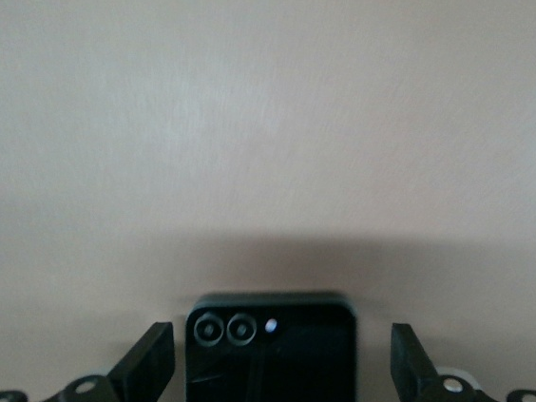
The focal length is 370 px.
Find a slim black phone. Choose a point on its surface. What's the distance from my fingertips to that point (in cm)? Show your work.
Where the fingertips would meet: pixel (283, 331), depth ≈ 16.4 cm
Slim black phone: pixel (268, 354), depth ≈ 15.0 cm
Forward = object depth - fingertip depth = 15.0 - 16.4 = -1.4 cm
Right of the fingertips ≈ -0.5 cm
Down from the fingertips ≈ 0.4 cm
Distance = √(forward² + right² + down²) = √((-1.4)² + (-0.5)² + 0.4²) = 1.5 cm
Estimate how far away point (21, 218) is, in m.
0.16
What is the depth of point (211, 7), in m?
0.16
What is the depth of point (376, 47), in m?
0.17
